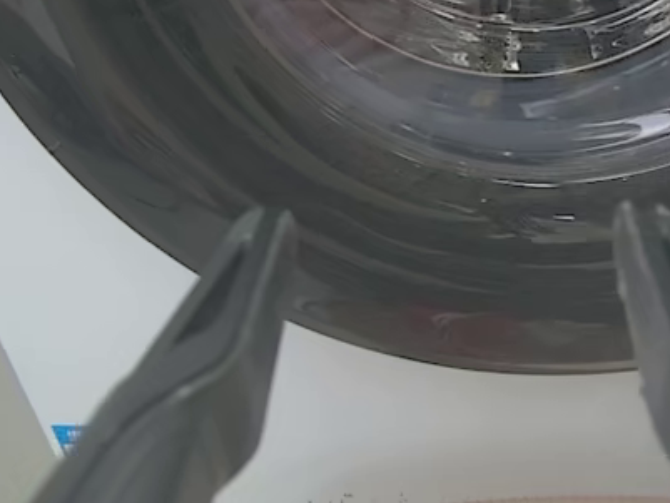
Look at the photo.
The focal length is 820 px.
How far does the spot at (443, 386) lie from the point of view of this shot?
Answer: 49.0 centimetres
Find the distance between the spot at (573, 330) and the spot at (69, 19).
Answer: 25.7 centimetres
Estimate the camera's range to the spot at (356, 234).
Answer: 38.1 centimetres
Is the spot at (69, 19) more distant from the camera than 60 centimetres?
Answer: No
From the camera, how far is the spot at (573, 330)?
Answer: 38.1 centimetres
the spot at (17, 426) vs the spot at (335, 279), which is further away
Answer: The spot at (17, 426)
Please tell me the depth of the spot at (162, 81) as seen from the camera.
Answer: 35.6 centimetres
